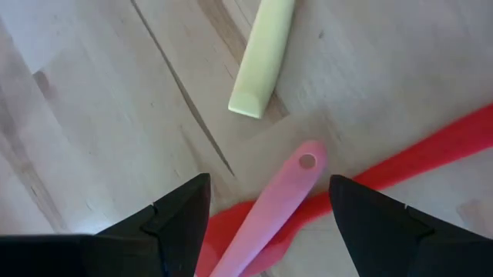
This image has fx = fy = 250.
Where is the red spoon left-right relative to the gripper fingers, and how far? Answer: Right 9.0 centimetres
In the direction the fingers point, how far is the red spoon ahead of the jaws? Answer: 1.1 centimetres
In the tool frame, what's the up-or-down component of the offset to the red spoon from the tool axis? Answer: Up 1.8 centimetres
